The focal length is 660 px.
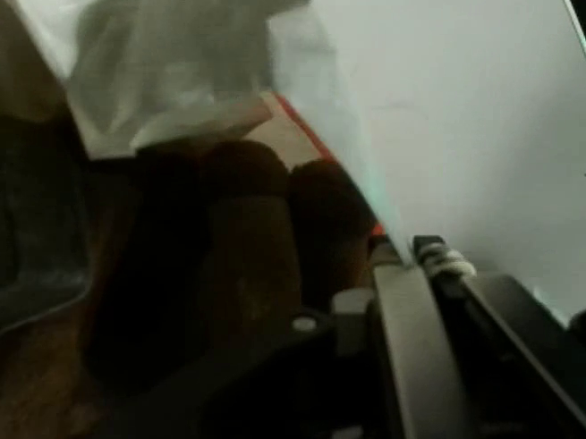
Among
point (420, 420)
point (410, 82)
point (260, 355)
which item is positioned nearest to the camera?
point (420, 420)

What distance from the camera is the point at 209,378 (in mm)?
103

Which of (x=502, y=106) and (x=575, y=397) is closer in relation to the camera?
(x=575, y=397)

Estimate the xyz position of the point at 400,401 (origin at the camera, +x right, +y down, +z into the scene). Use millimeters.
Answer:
(15, 25, 92)

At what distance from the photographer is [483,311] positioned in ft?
0.42

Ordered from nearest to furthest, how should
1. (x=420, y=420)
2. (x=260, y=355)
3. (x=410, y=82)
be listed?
(x=420, y=420) → (x=260, y=355) → (x=410, y=82)

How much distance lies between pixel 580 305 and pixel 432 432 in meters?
0.18

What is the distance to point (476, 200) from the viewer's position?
0.23 meters

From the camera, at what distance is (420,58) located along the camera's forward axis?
21.7cm

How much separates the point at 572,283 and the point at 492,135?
0.06 metres

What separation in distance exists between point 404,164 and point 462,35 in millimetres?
47

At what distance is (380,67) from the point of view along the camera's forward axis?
21.8 cm

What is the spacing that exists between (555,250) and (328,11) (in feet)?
0.38

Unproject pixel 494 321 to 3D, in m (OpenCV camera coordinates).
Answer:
(0.037, 0.019, 0.123)

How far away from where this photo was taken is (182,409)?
0.10 m

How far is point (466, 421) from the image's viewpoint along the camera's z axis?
0.288ft

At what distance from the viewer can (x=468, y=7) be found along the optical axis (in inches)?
8.40

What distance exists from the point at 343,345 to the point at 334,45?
0.12 m

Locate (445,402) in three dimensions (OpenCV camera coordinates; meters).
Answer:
(0.021, 0.025, 0.092)

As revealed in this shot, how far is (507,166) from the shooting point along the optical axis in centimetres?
22.6
